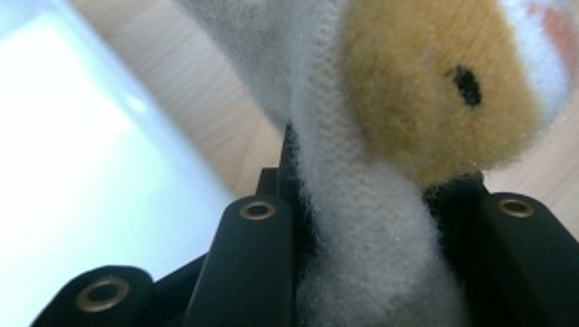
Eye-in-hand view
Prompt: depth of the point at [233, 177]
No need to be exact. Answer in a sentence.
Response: That's 26 cm.

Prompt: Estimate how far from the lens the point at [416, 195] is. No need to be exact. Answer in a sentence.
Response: I'd estimate 7 cm.

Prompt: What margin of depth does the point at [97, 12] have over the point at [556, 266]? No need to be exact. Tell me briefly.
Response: 21 cm more distance.

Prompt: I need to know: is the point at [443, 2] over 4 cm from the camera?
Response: yes

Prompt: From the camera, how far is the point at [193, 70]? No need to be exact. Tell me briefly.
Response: About 27 cm from the camera.

